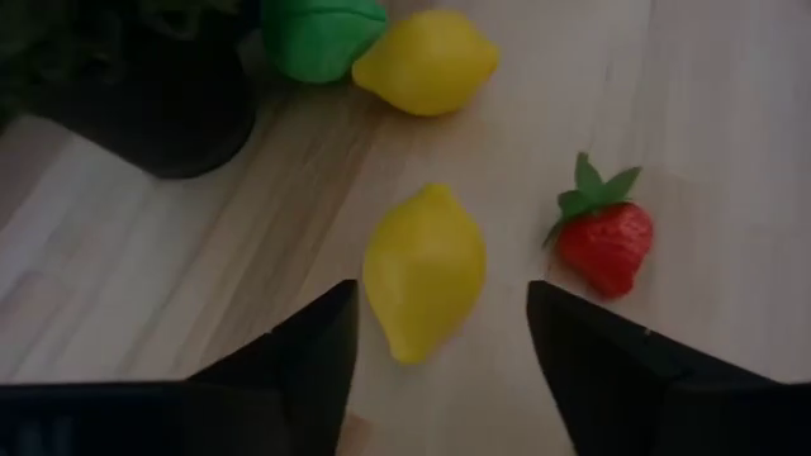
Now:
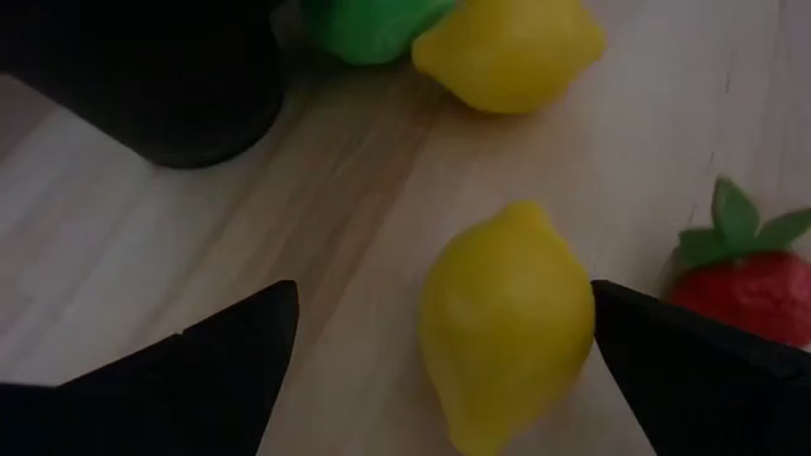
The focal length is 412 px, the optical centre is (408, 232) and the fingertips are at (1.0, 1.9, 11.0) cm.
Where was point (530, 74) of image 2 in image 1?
[442, 85]
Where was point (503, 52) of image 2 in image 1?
[422, 68]
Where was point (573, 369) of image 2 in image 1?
[471, 299]
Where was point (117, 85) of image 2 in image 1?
[130, 121]
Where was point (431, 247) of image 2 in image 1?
[378, 224]
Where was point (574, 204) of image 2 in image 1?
[485, 182]
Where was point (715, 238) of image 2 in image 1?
[578, 196]
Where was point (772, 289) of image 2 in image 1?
[609, 229]
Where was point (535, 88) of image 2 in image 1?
[449, 94]
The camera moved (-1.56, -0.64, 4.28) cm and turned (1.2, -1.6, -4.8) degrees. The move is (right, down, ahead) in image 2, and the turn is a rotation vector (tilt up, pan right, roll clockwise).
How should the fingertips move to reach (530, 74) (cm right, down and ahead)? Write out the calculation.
Same point in image 1: (442, 85)
Lens distortion: small
With the camera's turn undone = (442, 85) rotated by (-1.2, 1.6, 4.8) degrees = (465, 98)
Shift in x = 465 - 530 = -65 px
Pixels from centre = 465 - 408 = 57 px
Depth = (focal length * move right - pixels from centre * move ahead) / shift = (412 * (-1.56) - 57 * 4.28) / (-65) = (-642.72 - 243.96) / (-65) = -886.68 / (-65) = 13.6 cm
Right of the camera = (x - centre x) * depth / focal length = (530 - 408) * 13.6 / 412 = 4.0 cm
Down from the camera = (y - centre y) * depth / focal length = (74 - 232) * 13.6 / 412 = -5.2 cm
Offset = (right, down, depth) - fingertips = (4.0, -5.2, 13.6) - (1.0, 1.9, 11.0) = (3.0, -7.1, 2.6) cm
Between the fingers? no
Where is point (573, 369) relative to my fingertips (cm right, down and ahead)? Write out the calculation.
Same point in image 1: (471, 299)
Lens distortion: small
With the camera's turn undone = (471, 299) rotated by (-1.2, 1.6, 4.8) degrees = (477, 314)
Shift in x = 477 - 573 = -96 px
Pixels from centre = 477 - 408 = 69 px
Depth = (focal length * move right - pixels from centre * move ahead) / shift = (412 * (-1.56) - 69 * 4.28) / (-96) = (-642.72 - 295.32) / (-96) = -938.04 / (-96) = 9.8 cm
Right of the camera = (x - centre x) * depth / focal length = (573 - 408) * 9.8 / 412 = 3.9 cm
Down from the camera = (y - centre y) * depth / focal length = (369 - 232) * 9.8 / 412 = 3.3 cm
Offset = (right, down, depth) - fingertips = (3.9, 3.3, 9.8) - (1.0, 1.9, 11.0) = (2.9, 1.4, -1.2) cm
Between the fingers? maybe
